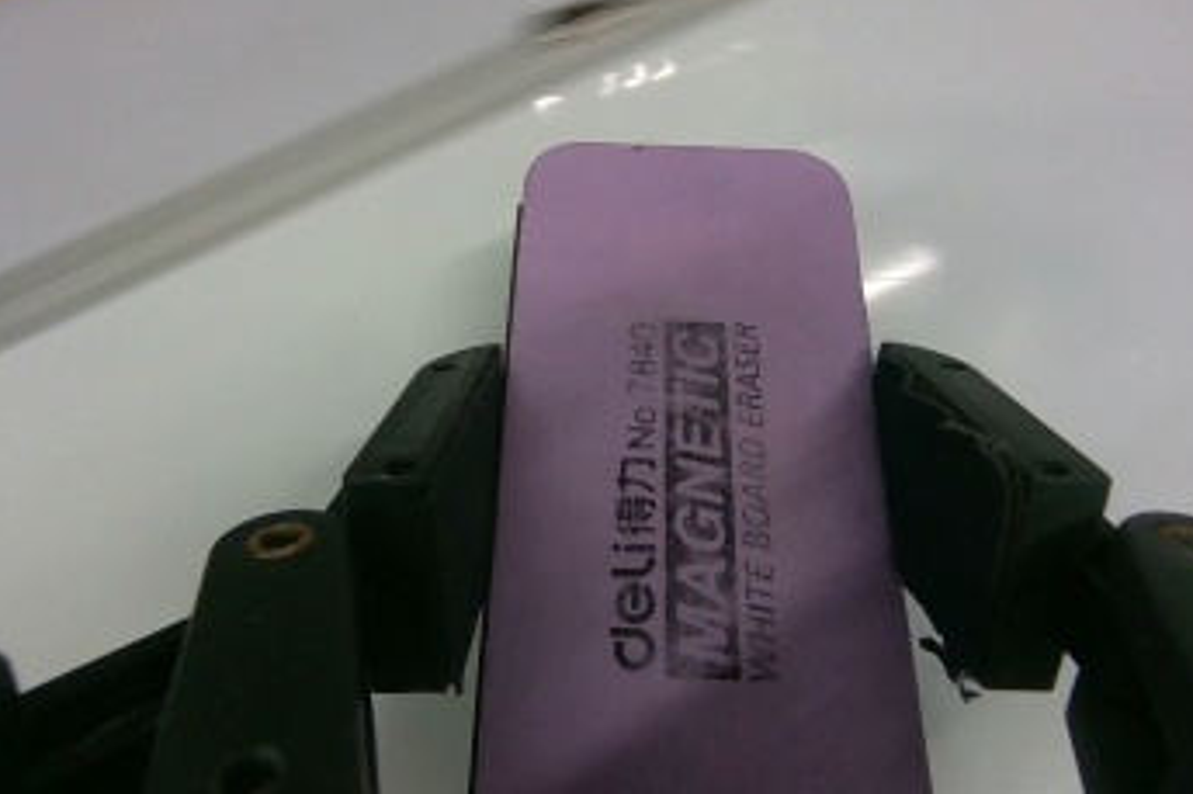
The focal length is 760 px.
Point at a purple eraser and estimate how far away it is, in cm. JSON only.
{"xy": [702, 663], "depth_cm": 7.7}
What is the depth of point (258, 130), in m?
0.176
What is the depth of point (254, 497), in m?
0.130
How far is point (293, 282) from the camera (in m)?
0.148
